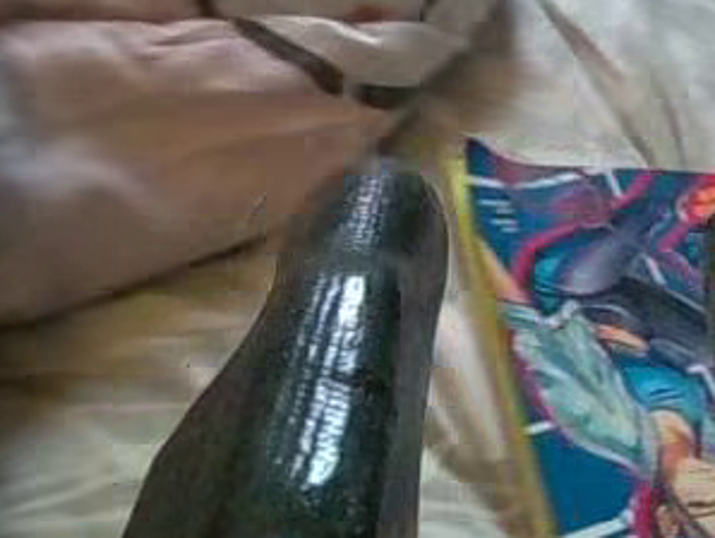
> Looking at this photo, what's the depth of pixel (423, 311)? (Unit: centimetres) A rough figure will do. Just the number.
9
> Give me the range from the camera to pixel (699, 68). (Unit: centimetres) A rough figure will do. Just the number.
49
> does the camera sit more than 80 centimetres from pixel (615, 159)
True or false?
false
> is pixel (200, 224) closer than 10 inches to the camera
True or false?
false
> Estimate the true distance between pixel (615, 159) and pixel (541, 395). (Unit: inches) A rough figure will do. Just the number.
6
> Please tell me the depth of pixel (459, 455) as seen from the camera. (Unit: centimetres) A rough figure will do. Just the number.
29
